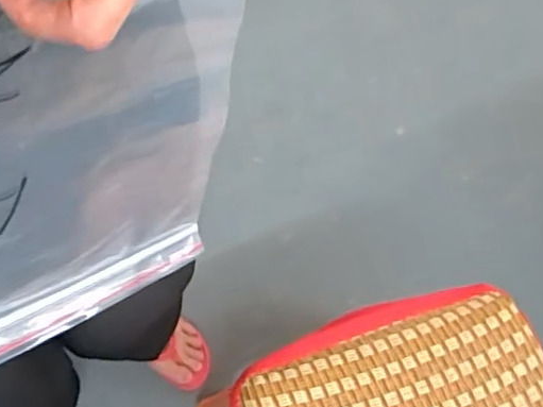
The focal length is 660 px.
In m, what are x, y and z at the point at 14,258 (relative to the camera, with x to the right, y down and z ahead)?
(-0.142, 0.030, 0.359)

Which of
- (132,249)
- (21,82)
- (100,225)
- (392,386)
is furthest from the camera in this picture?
(392,386)

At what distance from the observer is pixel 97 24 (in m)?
0.209

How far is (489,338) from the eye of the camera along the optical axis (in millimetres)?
626

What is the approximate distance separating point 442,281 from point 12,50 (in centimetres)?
105.2

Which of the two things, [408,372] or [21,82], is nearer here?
[21,82]

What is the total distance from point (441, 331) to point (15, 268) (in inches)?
16.14

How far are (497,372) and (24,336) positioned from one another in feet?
1.375

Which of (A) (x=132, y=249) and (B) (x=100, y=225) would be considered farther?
(A) (x=132, y=249)

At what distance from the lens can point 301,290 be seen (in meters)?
1.153

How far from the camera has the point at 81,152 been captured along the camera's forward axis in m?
0.332

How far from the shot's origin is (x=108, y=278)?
0.458 m

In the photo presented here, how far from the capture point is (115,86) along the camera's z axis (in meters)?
0.310

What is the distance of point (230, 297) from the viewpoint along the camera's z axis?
115.0 cm

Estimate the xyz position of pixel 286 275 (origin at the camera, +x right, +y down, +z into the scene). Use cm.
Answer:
(2.5, 12.7, 116.3)

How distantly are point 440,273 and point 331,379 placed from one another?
671mm

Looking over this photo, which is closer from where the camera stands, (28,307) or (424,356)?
(28,307)

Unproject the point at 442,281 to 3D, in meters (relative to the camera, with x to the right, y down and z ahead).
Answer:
(0.309, 0.140, 1.207)

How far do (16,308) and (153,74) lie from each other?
19.7cm

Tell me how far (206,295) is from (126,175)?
799 millimetres

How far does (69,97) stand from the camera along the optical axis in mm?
300

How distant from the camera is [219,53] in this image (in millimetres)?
342

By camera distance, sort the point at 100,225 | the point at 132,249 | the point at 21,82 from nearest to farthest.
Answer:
the point at 21,82, the point at 100,225, the point at 132,249
